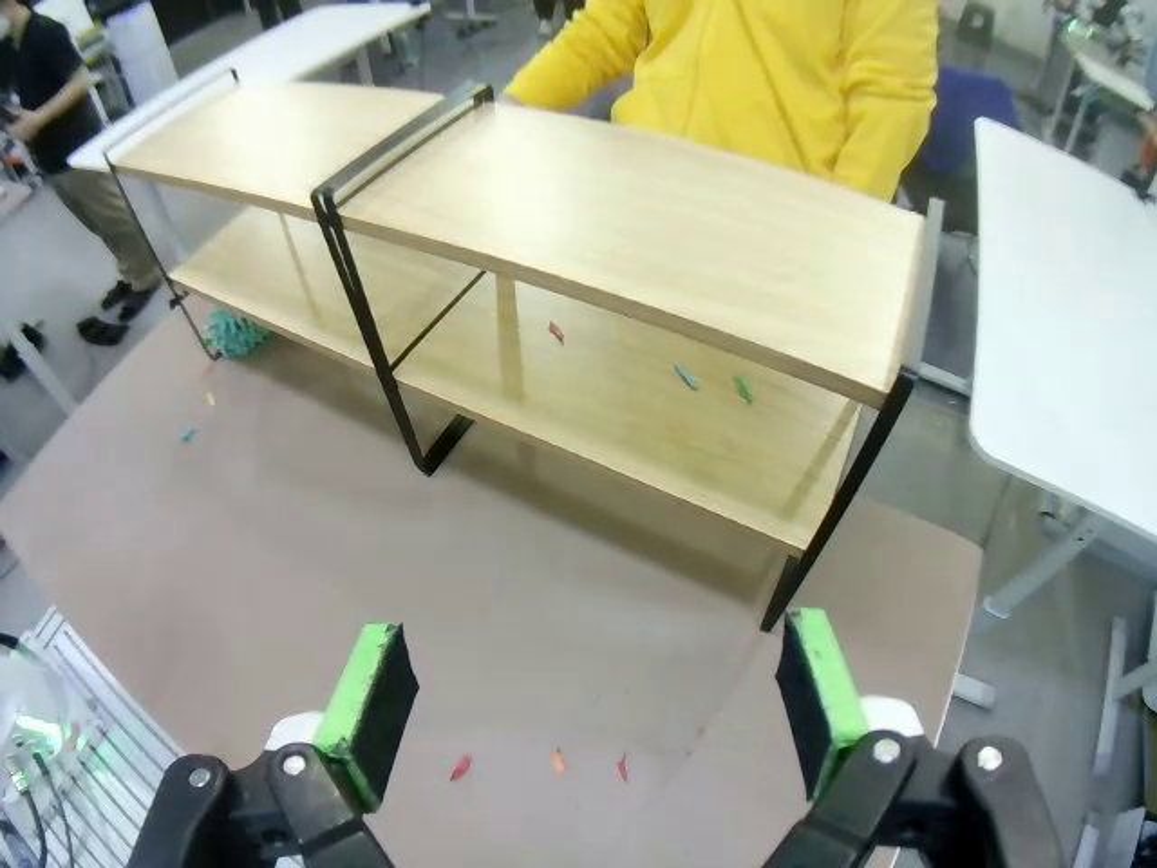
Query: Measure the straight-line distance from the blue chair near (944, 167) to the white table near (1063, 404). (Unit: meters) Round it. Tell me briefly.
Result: Estimated: 1.21 metres.
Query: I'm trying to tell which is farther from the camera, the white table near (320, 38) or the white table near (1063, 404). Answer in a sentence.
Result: The white table near (320, 38) is further.
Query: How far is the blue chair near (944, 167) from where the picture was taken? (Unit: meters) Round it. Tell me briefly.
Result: About 1.55 metres.
